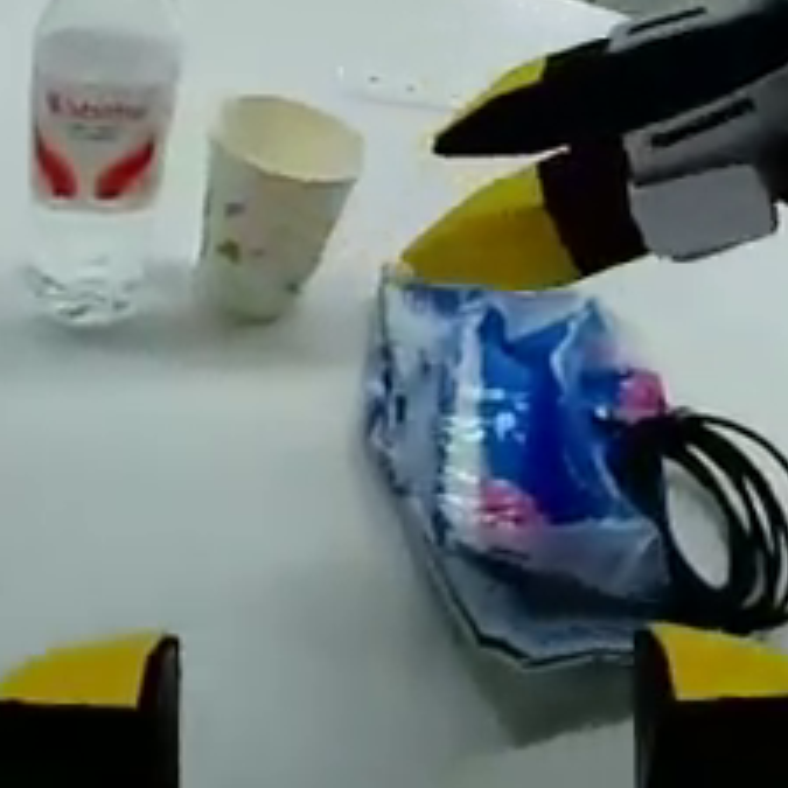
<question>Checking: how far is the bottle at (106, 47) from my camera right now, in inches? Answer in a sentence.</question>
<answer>In camera coordinates, the bottle at (106, 47) has a depth of 8.6 in.</answer>
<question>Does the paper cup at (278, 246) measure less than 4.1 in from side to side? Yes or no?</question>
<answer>Yes</answer>
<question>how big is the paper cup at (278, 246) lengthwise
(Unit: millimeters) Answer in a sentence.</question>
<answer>The true length of the paper cup at (278, 246), not its pixel size, is 98 mm.</answer>
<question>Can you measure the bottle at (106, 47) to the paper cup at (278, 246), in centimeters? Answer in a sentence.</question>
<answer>The distance separating the bottle at (106, 47) and the paper cup at (278, 246) is roughly 11.1 cm.</answer>
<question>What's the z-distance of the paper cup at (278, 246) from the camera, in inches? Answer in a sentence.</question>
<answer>The paper cup at (278, 246) sits 11.8 in from the camera.</answer>
